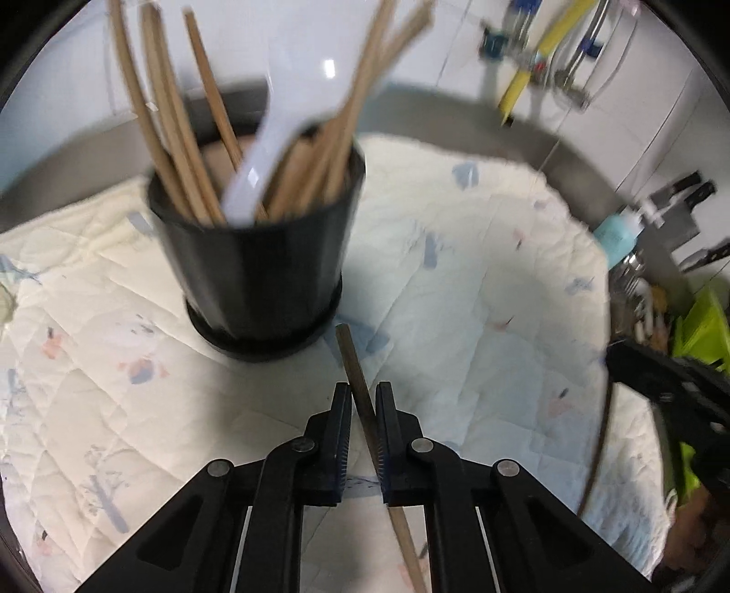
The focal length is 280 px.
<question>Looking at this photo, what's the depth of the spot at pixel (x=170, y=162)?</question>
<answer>3.8 inches</answer>
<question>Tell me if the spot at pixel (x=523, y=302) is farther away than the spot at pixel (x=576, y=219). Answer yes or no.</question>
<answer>no</answer>
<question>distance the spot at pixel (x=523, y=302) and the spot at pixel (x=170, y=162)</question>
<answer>11.8 inches</answer>
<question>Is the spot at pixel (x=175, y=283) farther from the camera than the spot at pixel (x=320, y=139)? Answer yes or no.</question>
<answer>yes</answer>
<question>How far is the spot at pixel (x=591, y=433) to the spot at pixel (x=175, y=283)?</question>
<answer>15.4 inches</answer>
